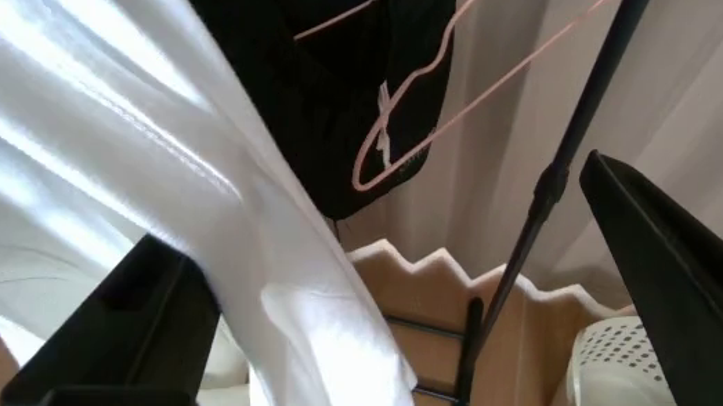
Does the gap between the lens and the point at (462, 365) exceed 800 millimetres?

Yes

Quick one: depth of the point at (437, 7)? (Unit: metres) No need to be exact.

About 0.51 metres

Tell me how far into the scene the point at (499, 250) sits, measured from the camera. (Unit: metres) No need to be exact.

About 1.18 metres

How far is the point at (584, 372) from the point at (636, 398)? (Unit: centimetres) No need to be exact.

About 14 centimetres

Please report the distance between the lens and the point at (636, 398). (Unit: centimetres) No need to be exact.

About 110 centimetres

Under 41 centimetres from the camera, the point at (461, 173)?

No

